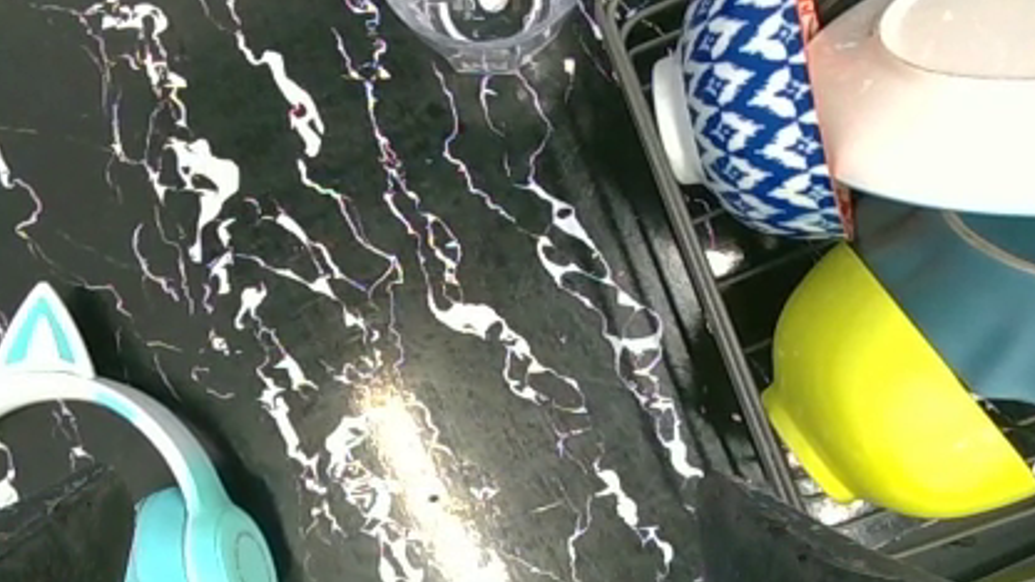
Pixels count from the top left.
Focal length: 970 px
If I add a logo on one half, which half keeps it off the small patterned bowl near (737, 118), left or right?
=> left
To get the yellow-green bowl near (877, 416) out of the picture by the shortest sideways route, do I slide it left or right?
=> right
